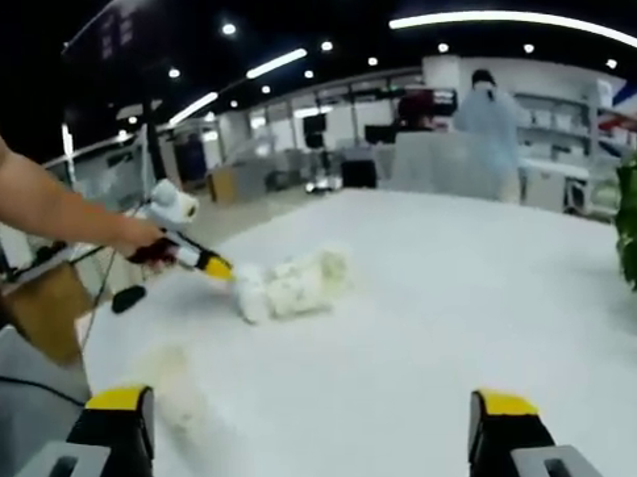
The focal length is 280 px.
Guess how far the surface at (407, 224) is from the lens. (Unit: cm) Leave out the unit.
75.7
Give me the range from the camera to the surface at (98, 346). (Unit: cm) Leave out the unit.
37.2
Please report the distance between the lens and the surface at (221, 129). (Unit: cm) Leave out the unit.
534.1
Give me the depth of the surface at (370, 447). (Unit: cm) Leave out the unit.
19.8
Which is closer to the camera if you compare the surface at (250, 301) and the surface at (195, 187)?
surface at (250, 301)
